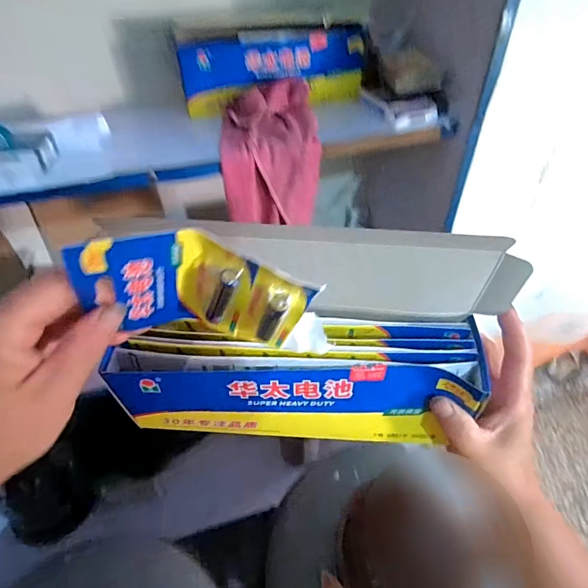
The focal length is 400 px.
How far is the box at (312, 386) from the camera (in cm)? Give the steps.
Opposite edges: (100, 366), (488, 386)
True size ≈ 27.1 cm
Size in the image = √((488 - 100)² + (386 - 366)²) = 389 px
Distance from the camera = focal length · true size / size in the image = 400 · 27.1 / 389 = 27.9 cm
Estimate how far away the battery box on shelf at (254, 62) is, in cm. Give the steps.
Opposite edges: (179, 74), (364, 58)
True size ≈ 25.2 cm
Size in the image = √((364 - 179)² + (74 - 58)²) = 186 px
Distance from the camera = focal length · true size / size in the image = 400 · 25.2 / 186 = 54.2 cm
